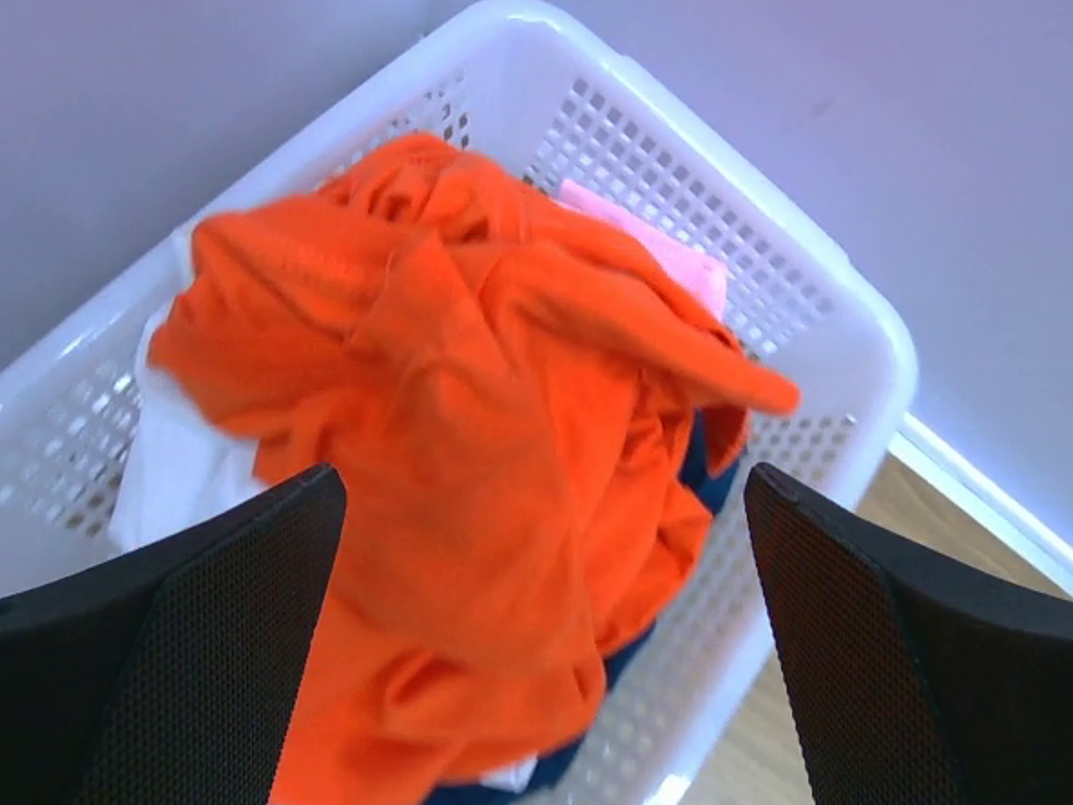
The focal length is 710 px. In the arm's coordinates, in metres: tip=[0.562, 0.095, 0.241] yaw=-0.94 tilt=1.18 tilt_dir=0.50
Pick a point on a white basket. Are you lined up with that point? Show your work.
White basket: at (512, 78)
Where the gripper would land if lowered vertically: (485, 515)
Error right in the picture ≈ 0.016 m
Error up in the picture ≈ 0.204 m
Picture right, in the arm's axes = (cos(yaw), sin(yaw)) = (cos(-0.94), sin(-0.94)) = (0.590, -0.808)
Picture up, in the arm's axes = (-sin(yaw), cos(yaw)) = (0.808, 0.590)
Move = error right · picture right + error up · picture up = 0.016 · (0.590, -0.808) + 0.204 · (0.808, 0.590) = (0.174, 0.107) m
Target = tip + move = (0.562, 0.095) + (0.174, 0.107) = (0.736, 0.202) m
Distance to move = √(0.174² + 0.107²) = 0.204 m
Lined up (within 0.02 m)? 0.204 ≥ 0.02, so no
